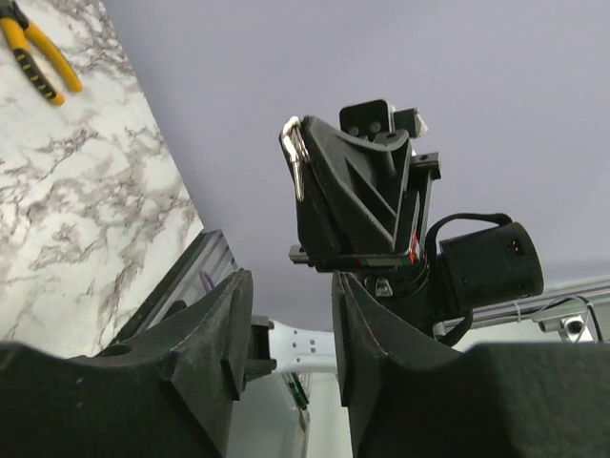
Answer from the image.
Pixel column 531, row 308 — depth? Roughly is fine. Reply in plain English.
688 mm, roughly.
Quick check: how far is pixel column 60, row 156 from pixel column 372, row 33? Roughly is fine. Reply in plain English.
446 mm
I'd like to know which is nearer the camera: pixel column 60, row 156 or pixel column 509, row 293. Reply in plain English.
The closer one is pixel column 509, row 293.
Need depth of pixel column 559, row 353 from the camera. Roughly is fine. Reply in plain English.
Its depth is about 34 mm.
